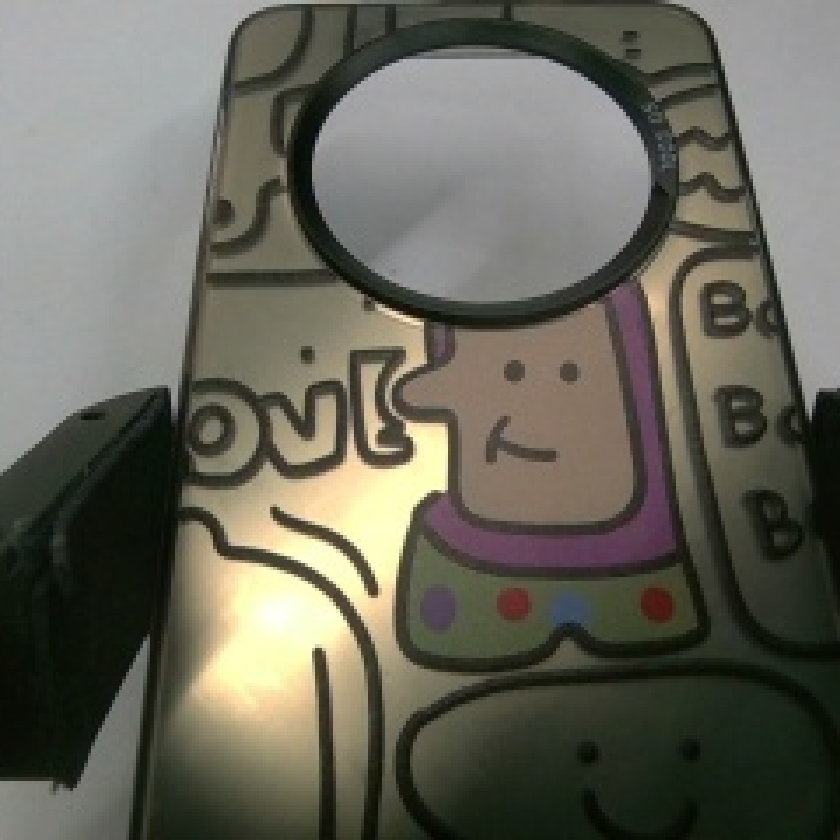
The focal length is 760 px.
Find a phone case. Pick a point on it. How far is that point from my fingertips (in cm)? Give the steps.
Where the fingertips would meet: at (477, 433), depth: about 11.2 cm
Phone case: at (505, 638), depth: about 7.5 cm
Forward = object depth - fingertip depth = 7.5 - 11.2 = -3.7 cm
Right of the fingertips: about 0.0 cm
Down from the fingertips: about 1.9 cm
Total distance = sqrt(forward^2 + right^2 + down^2) = sqrt((-3.7)^2 + 0.0^2 + 1.9^2) = 4.2 cm
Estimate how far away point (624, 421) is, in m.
0.083
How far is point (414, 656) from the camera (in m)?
0.074
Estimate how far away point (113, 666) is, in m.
0.078
